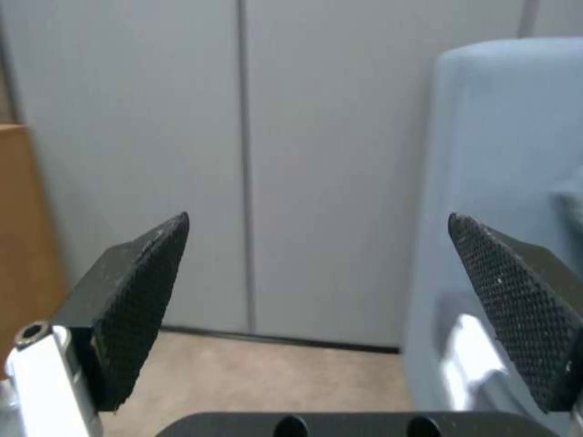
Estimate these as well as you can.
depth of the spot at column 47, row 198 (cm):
83.0
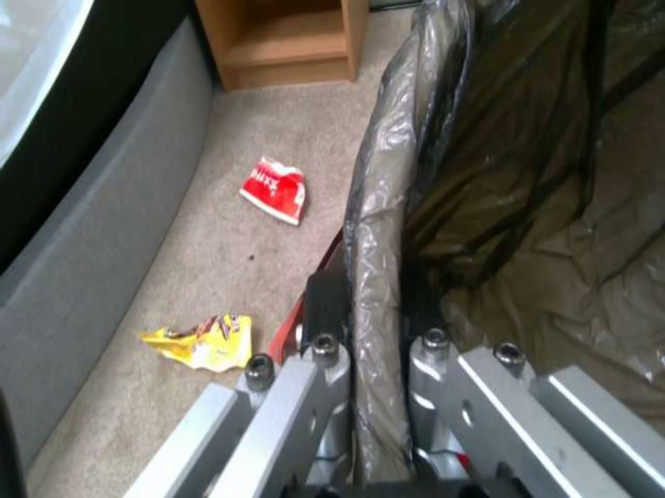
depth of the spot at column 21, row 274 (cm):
52.7
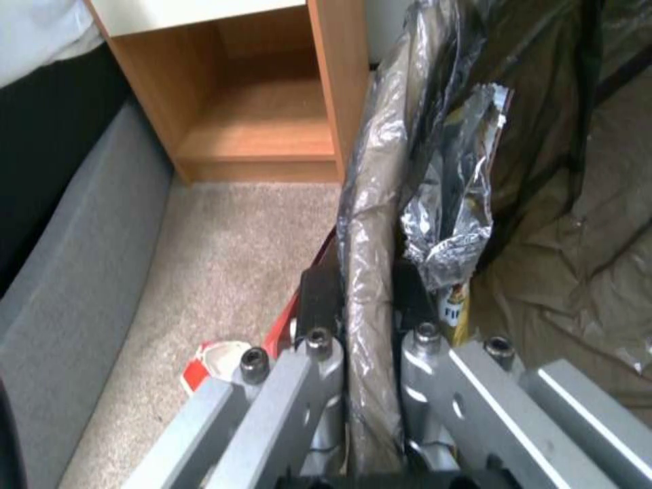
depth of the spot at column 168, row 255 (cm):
74.8
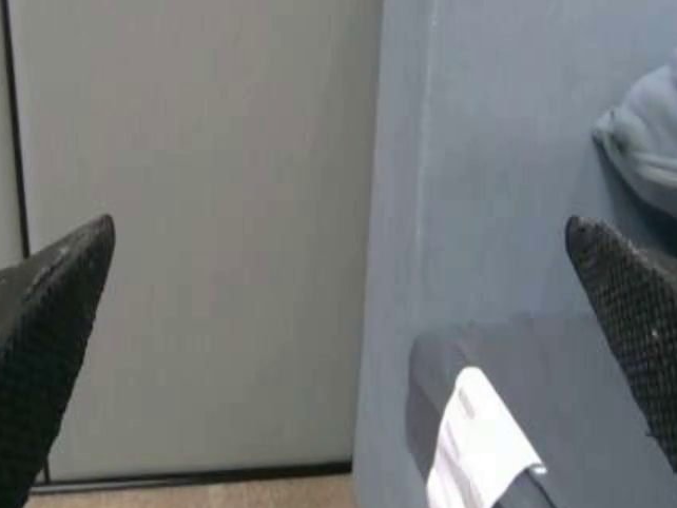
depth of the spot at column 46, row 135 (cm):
57.6
